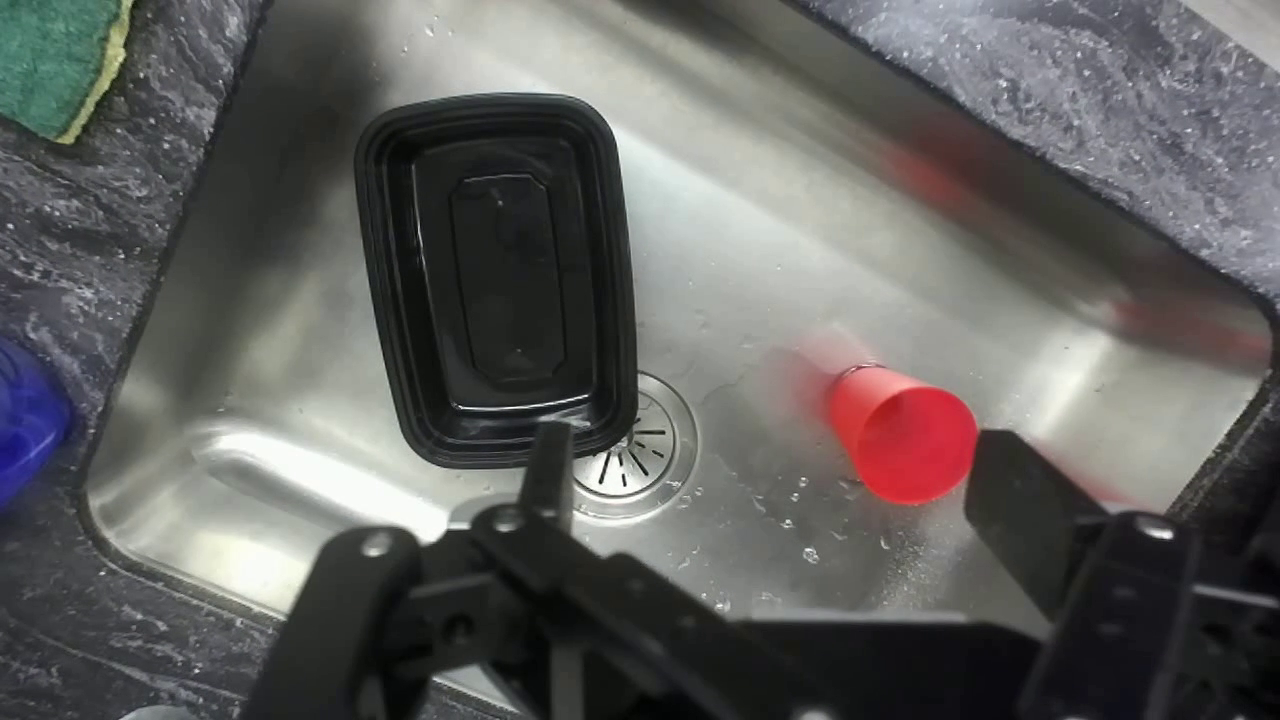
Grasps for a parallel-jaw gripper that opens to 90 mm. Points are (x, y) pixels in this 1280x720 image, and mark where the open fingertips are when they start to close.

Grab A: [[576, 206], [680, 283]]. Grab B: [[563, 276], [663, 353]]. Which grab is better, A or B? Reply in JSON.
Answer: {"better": "B", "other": "off_balance"}

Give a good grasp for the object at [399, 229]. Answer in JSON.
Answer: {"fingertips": [[367, 293], [435, 287]]}

